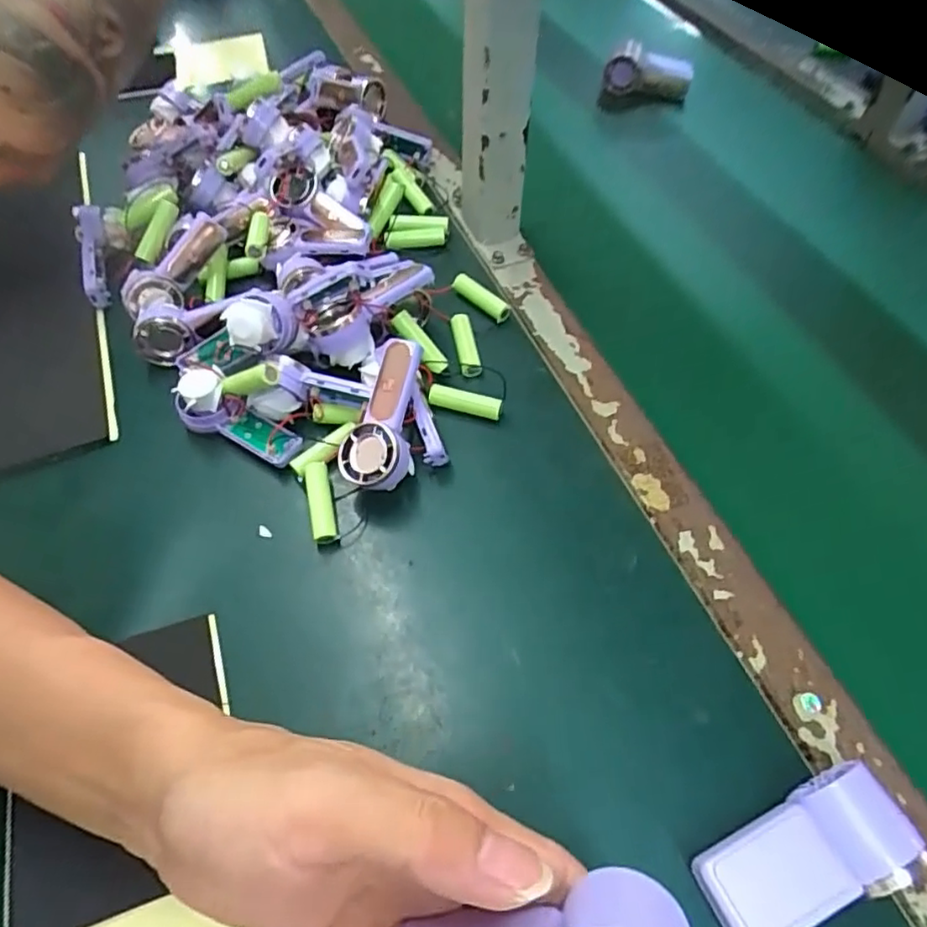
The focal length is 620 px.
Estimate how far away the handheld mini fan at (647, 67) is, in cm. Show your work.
Edges: (602, 72), (693, 72)
True span: about 9.3 cm
Span in the image = 693 - 602 = 91 px
Distance from the camera = focal length * true span / span in the image = 620 * 9.3 / 91 = 63.4 cm
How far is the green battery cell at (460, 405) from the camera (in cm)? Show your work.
Edges: (427, 393), (501, 412)
True span: about 5.3 cm
Span in the image = sqrt((501 - 427)^2 + (412 - 393)^2) = 76 px
Distance from the camera = focal length * true span / span in the image = 620 * 5.3 / 76 = 43.2 cm
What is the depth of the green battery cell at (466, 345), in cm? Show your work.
Edges: (458, 313), (473, 378)
True span: about 4.8 cm
Span in the image = sqrt((473 - 458)^2 + (378 - 313)^2) = 67 px
Distance from the camera = focal length * true span / span in the image = 620 * 4.8 / 67 = 44.4 cm
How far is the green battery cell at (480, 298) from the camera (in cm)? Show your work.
Edges: (454, 278), (508, 317)
True span: about 5.2 cm
Span in the image = sqrt((508 - 454)^2 + (317 - 278)^2) = 67 px
Distance from the camera = focal length * true span / span in the image = 620 * 5.2 / 67 = 48.1 cm
